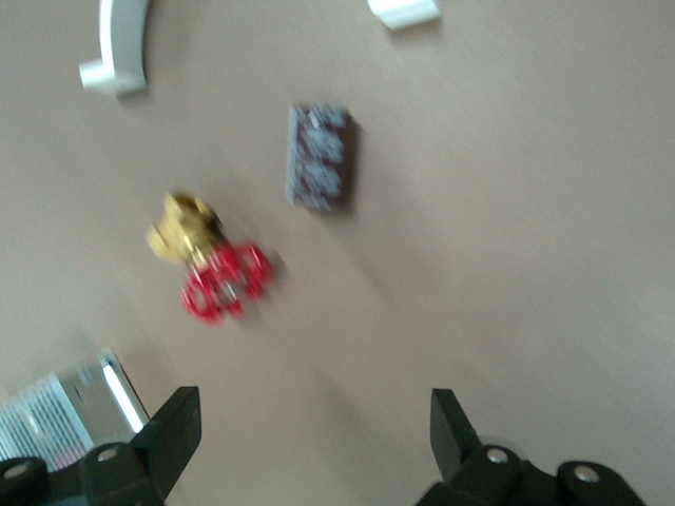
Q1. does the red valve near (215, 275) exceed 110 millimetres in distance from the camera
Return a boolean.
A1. true

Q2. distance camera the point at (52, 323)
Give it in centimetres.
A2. The camera is 30.8 centimetres from the point at (52, 323).

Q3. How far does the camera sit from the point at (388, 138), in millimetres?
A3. Somewhere near 210 millimetres.

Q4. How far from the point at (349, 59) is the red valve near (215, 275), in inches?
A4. They're about 5.1 inches apart.

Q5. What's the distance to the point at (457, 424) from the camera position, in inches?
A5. Looks like 4.9 inches.

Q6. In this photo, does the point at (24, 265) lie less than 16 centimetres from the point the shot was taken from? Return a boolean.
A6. false

